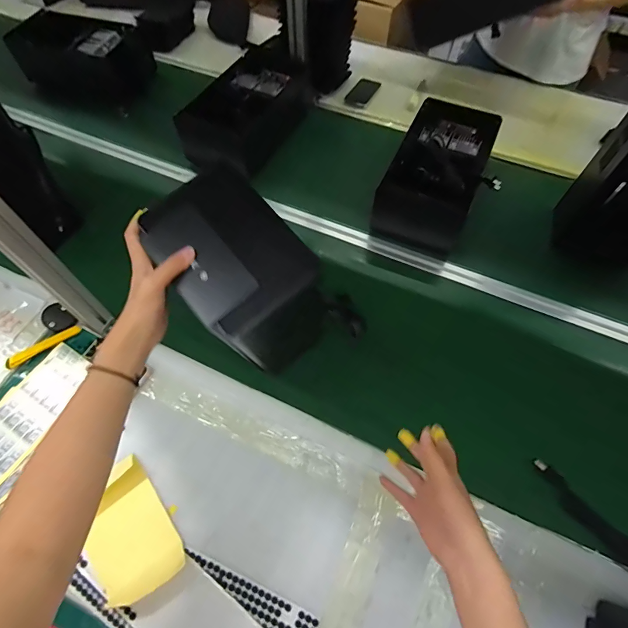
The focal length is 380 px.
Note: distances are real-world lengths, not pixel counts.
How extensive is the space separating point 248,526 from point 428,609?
0.956 feet

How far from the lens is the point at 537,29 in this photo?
109.8 centimetres

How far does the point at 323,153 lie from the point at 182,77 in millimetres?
637

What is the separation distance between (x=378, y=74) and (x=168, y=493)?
130.7cm

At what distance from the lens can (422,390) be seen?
935 mm

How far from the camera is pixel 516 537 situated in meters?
0.593

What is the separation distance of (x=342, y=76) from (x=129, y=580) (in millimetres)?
1315

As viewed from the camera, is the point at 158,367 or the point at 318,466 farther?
the point at 158,367

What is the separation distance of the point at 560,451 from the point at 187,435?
656 millimetres

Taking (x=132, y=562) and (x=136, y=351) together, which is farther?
(x=132, y=562)

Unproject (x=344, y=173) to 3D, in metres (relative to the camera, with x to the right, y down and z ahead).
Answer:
(0.078, -0.365, 0.995)

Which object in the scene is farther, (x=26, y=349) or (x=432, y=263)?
(x=432, y=263)

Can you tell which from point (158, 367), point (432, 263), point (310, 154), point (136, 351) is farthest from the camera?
point (310, 154)

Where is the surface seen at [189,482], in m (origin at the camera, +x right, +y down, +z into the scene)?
(-0.209, 0.284, 0.644)

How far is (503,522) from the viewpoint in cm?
60.2

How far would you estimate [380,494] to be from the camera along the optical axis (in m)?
0.620

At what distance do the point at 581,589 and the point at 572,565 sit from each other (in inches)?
1.13

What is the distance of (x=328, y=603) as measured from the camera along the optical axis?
0.563 meters

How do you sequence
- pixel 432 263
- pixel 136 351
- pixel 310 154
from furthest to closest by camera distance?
pixel 310 154, pixel 432 263, pixel 136 351

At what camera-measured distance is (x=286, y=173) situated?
963 millimetres

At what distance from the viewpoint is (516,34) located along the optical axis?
1.132 meters

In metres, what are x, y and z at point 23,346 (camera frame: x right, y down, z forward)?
(-0.577, 0.065, 0.761)

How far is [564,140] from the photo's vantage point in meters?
1.035
